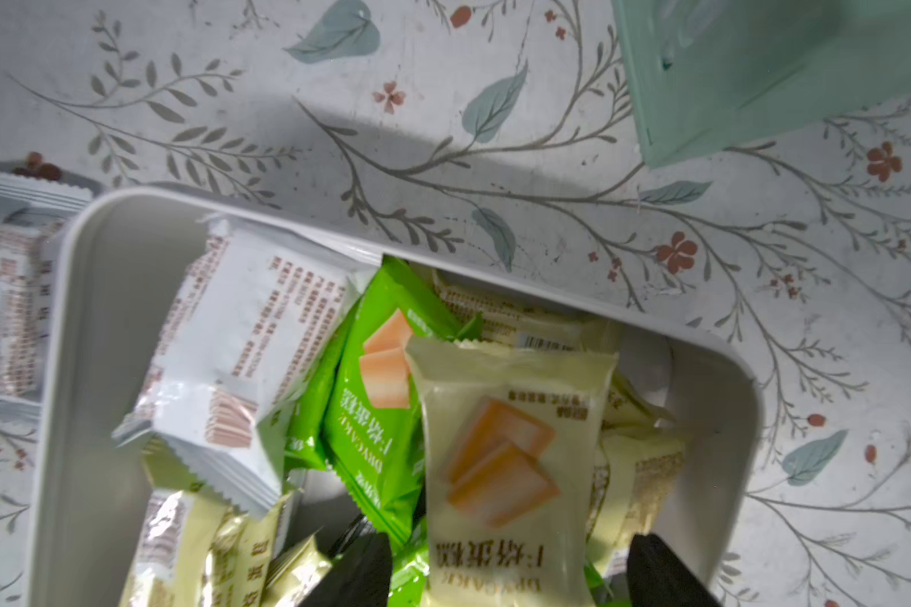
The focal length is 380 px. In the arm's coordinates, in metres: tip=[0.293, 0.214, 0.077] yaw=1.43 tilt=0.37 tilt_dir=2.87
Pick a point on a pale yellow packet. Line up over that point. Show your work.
Pale yellow packet: pixel (509, 474)
Where the gripper would land: (514, 547)
Offset right in the picture: about -0.002 m
Offset up in the picture: about 0.019 m
Picture right, in the arm's axes = (cos(yaw), sin(yaw)) = (cos(1.43), sin(1.43)) = (0.140, 0.990)
Picture up, in the arm's axes = (-sin(yaw), cos(yaw)) = (-0.990, 0.140)
Move = offset right * picture right + offset up * picture up = -0.002 * (0.140, 0.990) + 0.019 * (-0.990, 0.140) = (-0.019, 0.001) m
Target = tip + move = (0.293, 0.214) + (-0.019, 0.001) = (0.274, 0.215) m
Length of the move = sqrt((-0.019)^2 + 0.001^2) = 0.019 m
Already lined up (within 0.02 m)? 0.019 < 0.02, so yes
